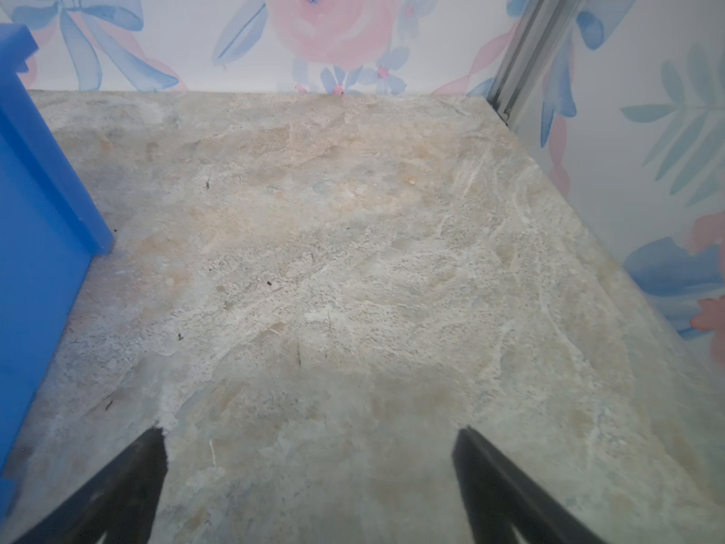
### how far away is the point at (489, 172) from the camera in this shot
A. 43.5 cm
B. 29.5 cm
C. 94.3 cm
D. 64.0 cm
B.

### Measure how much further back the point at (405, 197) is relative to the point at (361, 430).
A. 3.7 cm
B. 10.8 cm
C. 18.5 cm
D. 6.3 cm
B.

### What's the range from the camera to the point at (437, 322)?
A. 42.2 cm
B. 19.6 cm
B.

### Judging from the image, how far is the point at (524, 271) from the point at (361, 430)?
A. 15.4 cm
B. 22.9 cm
A.

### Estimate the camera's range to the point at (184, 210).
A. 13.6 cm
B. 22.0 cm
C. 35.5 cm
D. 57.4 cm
B.

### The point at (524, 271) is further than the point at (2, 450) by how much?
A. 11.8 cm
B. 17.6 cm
A.

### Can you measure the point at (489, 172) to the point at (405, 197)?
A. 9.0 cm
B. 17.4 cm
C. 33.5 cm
A.

